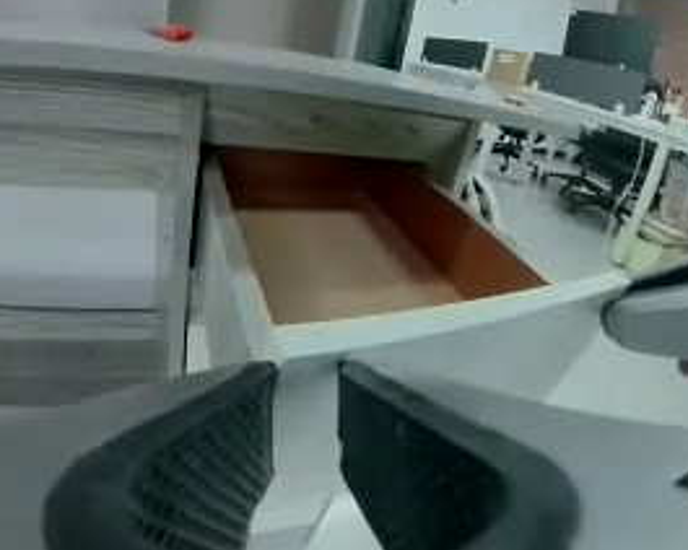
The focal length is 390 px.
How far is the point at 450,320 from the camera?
13.4 cm

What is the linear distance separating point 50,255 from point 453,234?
50.8 centimetres

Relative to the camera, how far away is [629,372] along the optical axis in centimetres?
131.4

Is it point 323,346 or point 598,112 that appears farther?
point 598,112

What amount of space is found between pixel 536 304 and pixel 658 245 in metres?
2.358

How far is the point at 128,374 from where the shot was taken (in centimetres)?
57.5

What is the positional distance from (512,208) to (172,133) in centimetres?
276.2

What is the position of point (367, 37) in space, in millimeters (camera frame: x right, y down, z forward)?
(252, -2152, 3143)

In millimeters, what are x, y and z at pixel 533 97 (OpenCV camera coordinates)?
(1248, -1083, 2227)

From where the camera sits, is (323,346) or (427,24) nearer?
(323,346)

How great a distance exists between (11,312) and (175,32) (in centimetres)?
48.5

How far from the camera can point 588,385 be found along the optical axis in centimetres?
124.3

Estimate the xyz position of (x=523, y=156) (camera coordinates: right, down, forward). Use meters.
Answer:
(1.555, -0.952, 3.122)

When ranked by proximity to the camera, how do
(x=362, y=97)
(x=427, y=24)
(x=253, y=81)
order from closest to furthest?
(x=253, y=81) < (x=362, y=97) < (x=427, y=24)

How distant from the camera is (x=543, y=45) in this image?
3.777 m

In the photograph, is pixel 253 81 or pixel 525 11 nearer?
pixel 253 81

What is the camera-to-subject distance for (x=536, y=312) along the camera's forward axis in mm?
149

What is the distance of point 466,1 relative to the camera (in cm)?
314.9

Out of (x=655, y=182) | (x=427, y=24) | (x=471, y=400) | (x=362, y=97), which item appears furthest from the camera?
(x=427, y=24)

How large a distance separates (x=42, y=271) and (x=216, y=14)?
1.485ft

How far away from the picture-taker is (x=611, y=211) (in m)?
2.625

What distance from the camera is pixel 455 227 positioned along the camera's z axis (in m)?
0.289

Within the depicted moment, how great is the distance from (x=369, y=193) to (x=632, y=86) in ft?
7.301
